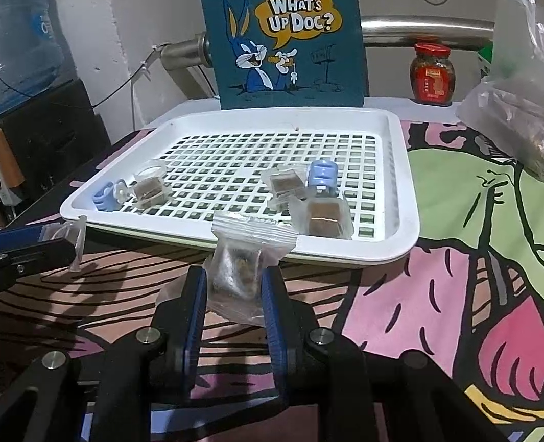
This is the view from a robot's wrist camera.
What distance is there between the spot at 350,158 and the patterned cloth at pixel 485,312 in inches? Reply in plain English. The estimated distance from the patterned cloth at pixel 485,312 to the spot at 350,158 is 8.2 inches.
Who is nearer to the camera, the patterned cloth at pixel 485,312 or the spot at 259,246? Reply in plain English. Of the patterned cloth at pixel 485,312 and the spot at 259,246, the shallower in depth is the spot at 259,246.
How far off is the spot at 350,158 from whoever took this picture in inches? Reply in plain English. The spot at 350,158 appears at a camera distance of 12.5 inches.
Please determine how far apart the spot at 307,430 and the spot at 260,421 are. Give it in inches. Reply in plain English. The distance of the spot at 307,430 from the spot at 260,421 is about 1.0 inches.
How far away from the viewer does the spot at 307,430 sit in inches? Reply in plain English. The spot at 307,430 appears at a camera distance of 5.1 inches.
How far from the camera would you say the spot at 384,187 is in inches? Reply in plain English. The spot at 384,187 sits 10.5 inches from the camera.
